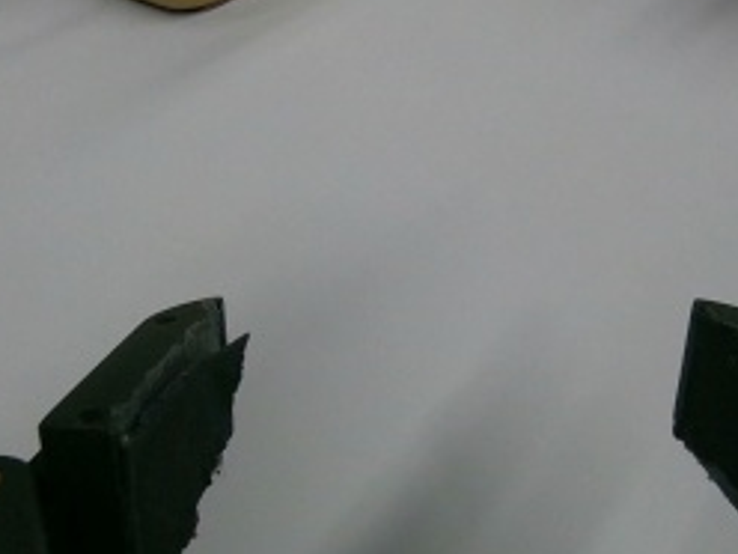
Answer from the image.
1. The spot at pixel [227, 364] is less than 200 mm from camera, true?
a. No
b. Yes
b.
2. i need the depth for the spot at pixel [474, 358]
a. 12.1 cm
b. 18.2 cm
b.
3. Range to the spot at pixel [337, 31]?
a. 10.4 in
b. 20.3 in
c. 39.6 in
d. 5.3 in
a.
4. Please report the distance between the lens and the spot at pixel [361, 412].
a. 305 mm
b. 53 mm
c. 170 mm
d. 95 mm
c.
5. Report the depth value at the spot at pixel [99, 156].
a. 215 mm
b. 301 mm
a.
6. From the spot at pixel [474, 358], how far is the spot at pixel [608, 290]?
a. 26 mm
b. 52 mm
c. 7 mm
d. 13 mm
b.
